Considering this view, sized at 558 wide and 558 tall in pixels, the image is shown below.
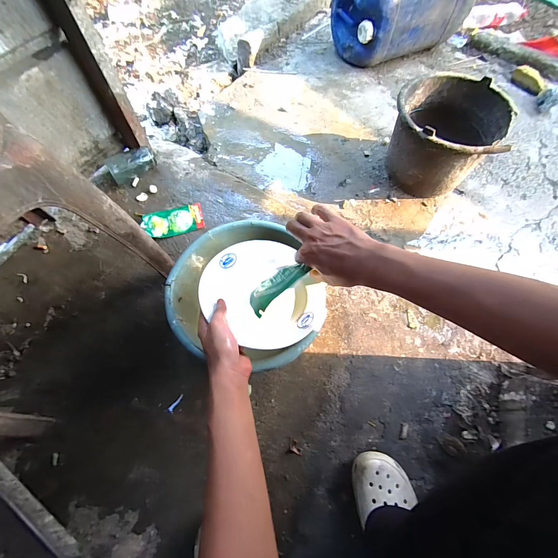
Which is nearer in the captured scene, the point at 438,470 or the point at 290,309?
the point at 290,309

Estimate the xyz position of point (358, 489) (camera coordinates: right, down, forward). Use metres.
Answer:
(0.141, 0.371, 0.496)

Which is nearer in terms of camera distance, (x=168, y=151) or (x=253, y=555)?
(x=253, y=555)

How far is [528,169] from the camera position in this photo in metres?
0.958

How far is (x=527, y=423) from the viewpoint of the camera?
1.618 feet

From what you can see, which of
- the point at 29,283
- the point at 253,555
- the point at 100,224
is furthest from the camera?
the point at 29,283

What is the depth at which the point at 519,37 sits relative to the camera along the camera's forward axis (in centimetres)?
150.4

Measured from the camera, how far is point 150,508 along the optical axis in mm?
510

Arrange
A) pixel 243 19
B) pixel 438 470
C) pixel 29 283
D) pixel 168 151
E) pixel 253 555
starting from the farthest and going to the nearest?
pixel 243 19
pixel 168 151
pixel 29 283
pixel 438 470
pixel 253 555

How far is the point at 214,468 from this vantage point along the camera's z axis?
1.011 feet

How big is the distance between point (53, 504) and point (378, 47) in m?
1.632

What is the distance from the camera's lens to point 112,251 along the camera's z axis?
0.742 metres

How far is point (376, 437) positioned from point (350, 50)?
1385 mm

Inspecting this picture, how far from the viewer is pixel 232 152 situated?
0.971 meters

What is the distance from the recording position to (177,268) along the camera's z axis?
51.8cm

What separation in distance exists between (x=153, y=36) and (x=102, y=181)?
1392 millimetres

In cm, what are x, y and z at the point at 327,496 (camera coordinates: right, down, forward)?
(9.0, 40.2, 52.0)

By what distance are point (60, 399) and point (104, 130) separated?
736mm

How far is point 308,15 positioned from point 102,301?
1.649 metres

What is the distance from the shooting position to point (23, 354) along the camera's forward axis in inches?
24.54

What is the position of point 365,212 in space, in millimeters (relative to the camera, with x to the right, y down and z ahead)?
(265, -205, 859)

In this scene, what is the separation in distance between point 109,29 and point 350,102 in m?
1.613

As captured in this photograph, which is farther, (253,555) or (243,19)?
(243,19)
